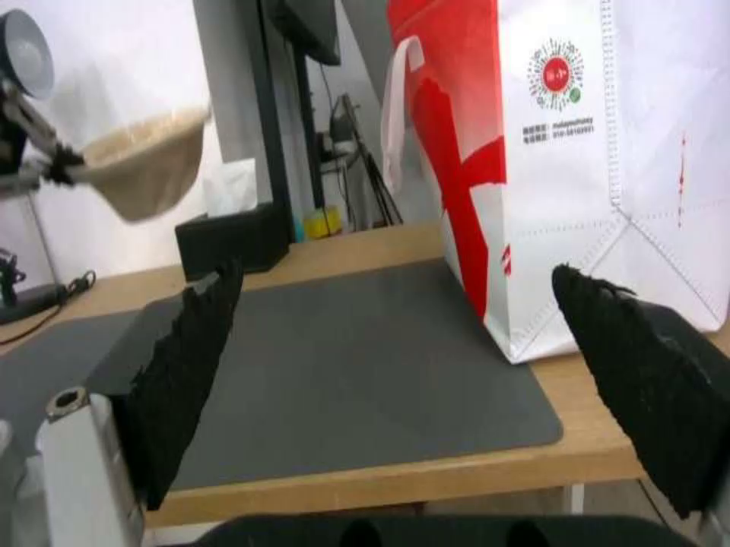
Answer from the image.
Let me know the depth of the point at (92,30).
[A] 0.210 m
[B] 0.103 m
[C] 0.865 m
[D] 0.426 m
C
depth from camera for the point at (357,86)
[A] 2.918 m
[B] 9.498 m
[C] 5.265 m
A
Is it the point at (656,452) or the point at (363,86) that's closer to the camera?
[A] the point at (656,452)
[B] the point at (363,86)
A
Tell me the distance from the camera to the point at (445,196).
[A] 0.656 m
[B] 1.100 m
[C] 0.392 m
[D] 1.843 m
C
